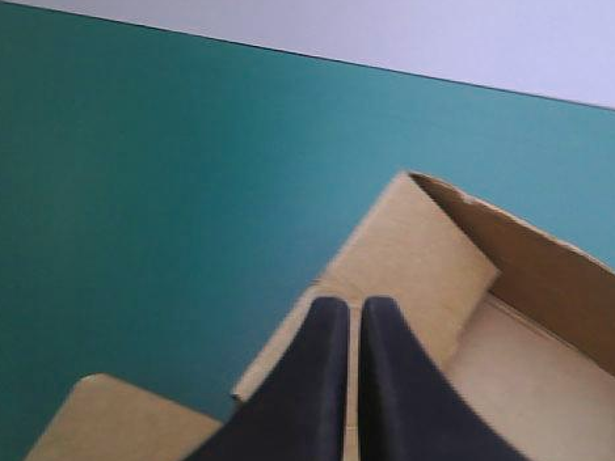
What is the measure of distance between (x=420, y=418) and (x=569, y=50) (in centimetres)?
60.6

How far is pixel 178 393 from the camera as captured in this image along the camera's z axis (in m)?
0.492

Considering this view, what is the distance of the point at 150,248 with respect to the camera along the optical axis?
54.9 centimetres

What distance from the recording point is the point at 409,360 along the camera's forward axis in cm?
9.5

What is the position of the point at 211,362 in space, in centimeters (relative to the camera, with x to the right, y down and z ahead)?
(-7.1, 9.7, 50.0)

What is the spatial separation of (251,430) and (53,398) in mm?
465

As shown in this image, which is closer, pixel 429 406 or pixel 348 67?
pixel 429 406

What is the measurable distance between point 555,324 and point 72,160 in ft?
1.410

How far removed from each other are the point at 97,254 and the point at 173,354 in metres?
0.112

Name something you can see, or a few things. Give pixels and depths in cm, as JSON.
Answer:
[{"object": "tray", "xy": [544, 347], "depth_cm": 48.0}]

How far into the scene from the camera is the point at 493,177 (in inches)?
21.67

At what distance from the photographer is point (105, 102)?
62.2 centimetres

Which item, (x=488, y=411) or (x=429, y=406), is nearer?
(x=429, y=406)

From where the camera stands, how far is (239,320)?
0.513m

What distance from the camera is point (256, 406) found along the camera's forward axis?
0.083 m

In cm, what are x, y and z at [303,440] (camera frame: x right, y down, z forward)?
(0.0, 2.4, 7.6)

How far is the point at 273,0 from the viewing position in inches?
26.05

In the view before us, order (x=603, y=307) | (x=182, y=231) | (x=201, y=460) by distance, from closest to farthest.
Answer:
(x=201, y=460) → (x=603, y=307) → (x=182, y=231)
